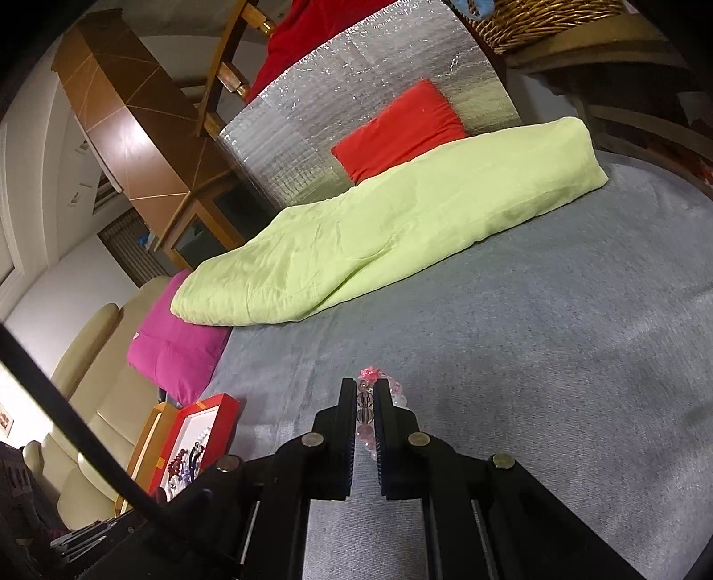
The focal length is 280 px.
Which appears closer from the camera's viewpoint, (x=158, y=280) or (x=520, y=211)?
(x=520, y=211)

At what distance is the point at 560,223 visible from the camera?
252mm

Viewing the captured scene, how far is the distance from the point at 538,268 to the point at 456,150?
237 millimetres

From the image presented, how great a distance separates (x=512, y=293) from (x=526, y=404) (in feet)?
0.38

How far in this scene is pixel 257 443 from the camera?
306mm

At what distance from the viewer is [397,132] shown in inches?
26.45

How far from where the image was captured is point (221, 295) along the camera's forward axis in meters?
0.51

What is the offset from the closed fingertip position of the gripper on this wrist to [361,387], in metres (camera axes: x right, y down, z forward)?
(-0.001, 0.000, 0.003)

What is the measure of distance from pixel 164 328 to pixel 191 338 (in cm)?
11.7

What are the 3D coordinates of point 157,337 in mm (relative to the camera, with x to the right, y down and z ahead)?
(-553, 64, 589)

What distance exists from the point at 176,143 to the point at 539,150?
119.2 cm

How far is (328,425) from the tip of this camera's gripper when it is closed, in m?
0.04

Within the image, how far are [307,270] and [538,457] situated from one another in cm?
41.1

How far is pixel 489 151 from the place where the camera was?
299 mm

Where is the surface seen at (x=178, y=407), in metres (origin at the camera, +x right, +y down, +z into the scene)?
(-0.445, 0.225, 0.531)

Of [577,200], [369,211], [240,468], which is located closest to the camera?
[240,468]

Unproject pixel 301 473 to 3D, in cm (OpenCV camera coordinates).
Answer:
(-1.6, 4.2, 6.3)

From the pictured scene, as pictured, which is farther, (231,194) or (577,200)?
(231,194)

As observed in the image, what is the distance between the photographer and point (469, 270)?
0.30 m

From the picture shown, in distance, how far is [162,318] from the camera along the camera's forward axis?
24.54 inches

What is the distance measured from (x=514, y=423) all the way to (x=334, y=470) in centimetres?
14.5

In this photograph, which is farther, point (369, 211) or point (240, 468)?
point (369, 211)

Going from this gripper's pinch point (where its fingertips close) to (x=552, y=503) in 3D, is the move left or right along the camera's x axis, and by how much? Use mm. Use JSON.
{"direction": "right", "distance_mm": 47}

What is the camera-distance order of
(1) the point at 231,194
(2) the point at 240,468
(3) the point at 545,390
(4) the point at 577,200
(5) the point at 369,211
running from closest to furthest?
1. (2) the point at 240,468
2. (3) the point at 545,390
3. (4) the point at 577,200
4. (5) the point at 369,211
5. (1) the point at 231,194

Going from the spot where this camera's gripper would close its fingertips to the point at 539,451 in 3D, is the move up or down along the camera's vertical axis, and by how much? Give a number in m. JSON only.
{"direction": "down", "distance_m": 0.050}

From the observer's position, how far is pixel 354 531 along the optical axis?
0.16m

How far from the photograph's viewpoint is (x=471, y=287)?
277mm
